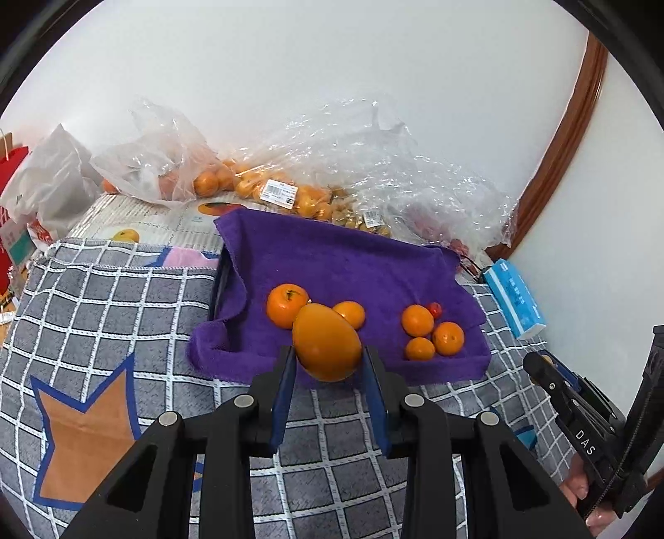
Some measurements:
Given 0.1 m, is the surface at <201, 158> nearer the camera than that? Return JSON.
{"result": false}
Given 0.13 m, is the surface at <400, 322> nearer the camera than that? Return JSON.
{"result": false}
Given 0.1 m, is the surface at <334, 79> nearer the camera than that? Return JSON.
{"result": false}
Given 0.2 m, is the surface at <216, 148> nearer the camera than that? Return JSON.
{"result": false}
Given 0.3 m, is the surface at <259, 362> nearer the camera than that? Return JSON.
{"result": true}
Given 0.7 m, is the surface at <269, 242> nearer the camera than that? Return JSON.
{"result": true}
